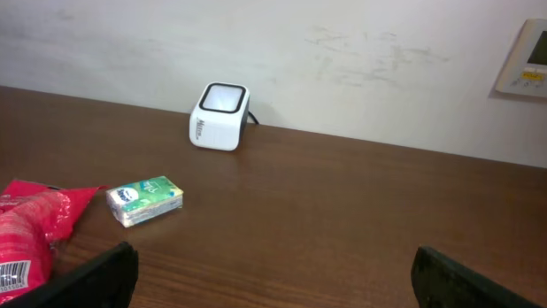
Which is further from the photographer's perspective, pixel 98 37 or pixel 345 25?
pixel 98 37

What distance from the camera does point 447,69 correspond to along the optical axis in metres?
0.531

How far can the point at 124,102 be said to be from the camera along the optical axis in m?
0.674

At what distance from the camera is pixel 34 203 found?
28.2cm

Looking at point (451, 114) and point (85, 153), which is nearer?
point (85, 153)

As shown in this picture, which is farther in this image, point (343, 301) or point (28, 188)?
point (28, 188)

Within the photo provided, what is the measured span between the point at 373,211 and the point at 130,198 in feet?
1.041

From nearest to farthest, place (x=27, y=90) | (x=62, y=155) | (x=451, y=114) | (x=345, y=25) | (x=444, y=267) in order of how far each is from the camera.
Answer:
1. (x=444, y=267)
2. (x=62, y=155)
3. (x=345, y=25)
4. (x=451, y=114)
5. (x=27, y=90)

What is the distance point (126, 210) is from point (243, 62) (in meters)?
0.378

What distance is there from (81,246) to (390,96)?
1.822 feet

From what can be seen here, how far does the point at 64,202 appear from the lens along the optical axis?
12.04 inches

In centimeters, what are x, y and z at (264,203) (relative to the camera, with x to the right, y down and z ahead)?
(-1.3, 6.8, 39.7)

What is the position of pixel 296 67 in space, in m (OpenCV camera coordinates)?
(0.045, -0.173, 0.575)

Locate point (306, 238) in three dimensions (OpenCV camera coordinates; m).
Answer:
(0.040, 0.101, 0.345)

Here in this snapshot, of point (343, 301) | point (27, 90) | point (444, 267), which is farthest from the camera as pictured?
point (27, 90)

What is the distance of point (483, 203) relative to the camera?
1.473 ft

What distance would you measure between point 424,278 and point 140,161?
454 millimetres

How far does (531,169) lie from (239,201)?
1.945ft

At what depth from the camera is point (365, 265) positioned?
0.317m

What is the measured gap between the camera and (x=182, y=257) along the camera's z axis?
0.992 ft

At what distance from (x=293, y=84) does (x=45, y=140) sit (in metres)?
0.461

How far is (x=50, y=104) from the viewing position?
626 millimetres

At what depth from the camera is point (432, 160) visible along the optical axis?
56.4cm
